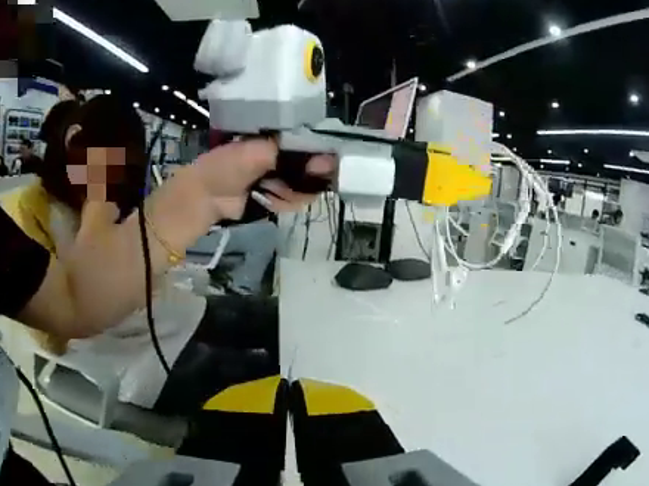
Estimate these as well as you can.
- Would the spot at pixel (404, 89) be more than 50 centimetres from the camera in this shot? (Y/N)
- Y.
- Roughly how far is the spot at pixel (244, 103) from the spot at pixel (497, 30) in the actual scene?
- Roughly 384.4 centimetres.
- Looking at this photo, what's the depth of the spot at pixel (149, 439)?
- Roughly 49.4 centimetres.
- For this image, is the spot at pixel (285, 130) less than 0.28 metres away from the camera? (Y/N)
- Y.
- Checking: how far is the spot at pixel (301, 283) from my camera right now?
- Roughly 50.6 centimetres.
